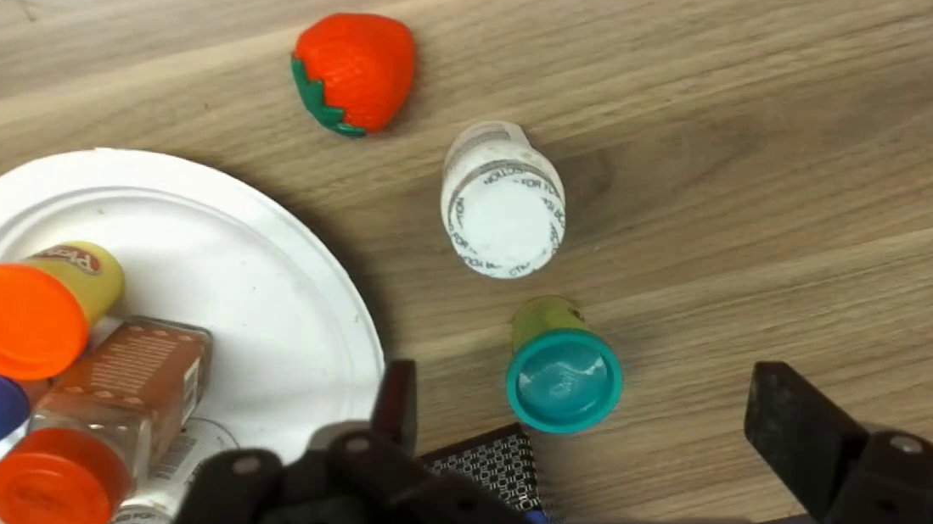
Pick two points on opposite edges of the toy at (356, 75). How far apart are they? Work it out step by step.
Actual size ≈ 4.6 cm
Edge pixels: (293, 75), (413, 75)
Size in pixels = 413 - 293 = 120 px
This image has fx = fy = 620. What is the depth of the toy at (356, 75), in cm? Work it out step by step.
Distance from the camera = focal length × actual size / size in pixels = 620 × 4.6 / 120 = 23.8 cm
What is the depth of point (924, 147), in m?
0.286
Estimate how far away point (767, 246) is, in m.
0.305
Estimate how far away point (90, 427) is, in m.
0.236
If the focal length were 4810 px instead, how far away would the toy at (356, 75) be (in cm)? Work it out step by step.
Distance from the camera = focal length × actual size / size in pixels = 4810 × 4.6 / 120 = 184.4 cm
